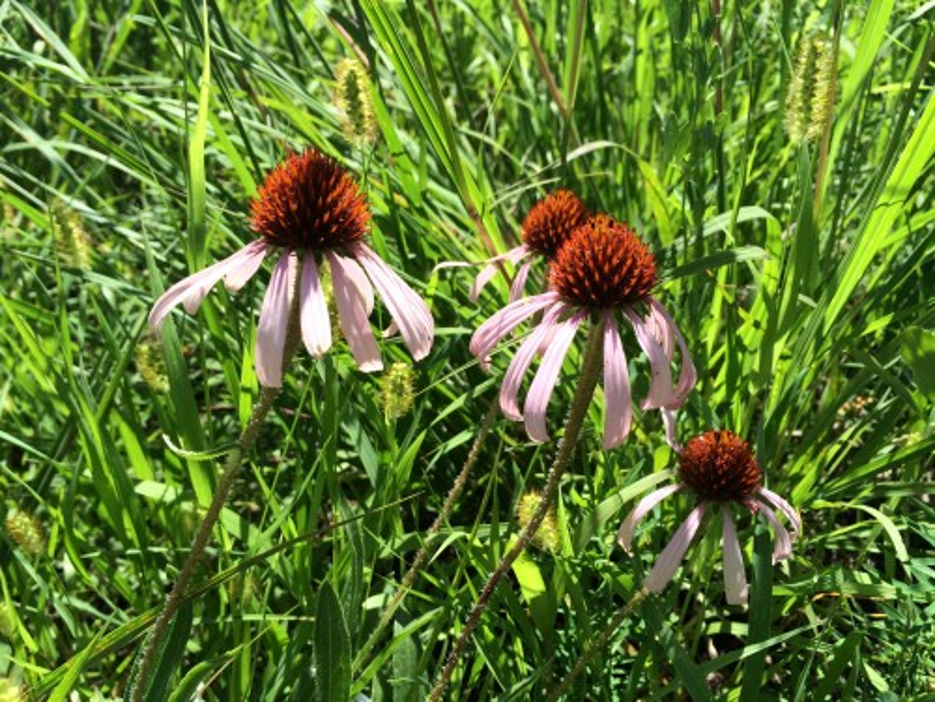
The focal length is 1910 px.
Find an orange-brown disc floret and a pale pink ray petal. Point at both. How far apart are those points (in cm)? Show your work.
Orange-brown disc floret: pixel (309, 204), depth ≈ 49.2 cm
Pale pink ray petal: pixel (616, 386), depth ≈ 49.0 cm
Difference in the image plane ≈ 9.1 cm
Depth difference = 49.2 - 49.0 = 0.2 cm
Straight-line distance = √(difference in the image plane² + depth difference²) = √(9.1² + 0.2²) = 9.1 cm
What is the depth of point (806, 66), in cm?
59.7
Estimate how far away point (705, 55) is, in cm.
62.1
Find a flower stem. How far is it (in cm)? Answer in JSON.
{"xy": [429, 538], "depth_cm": 54.4}
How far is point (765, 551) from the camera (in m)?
0.55
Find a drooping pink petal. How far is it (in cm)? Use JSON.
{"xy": [273, 326], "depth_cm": 46.3}
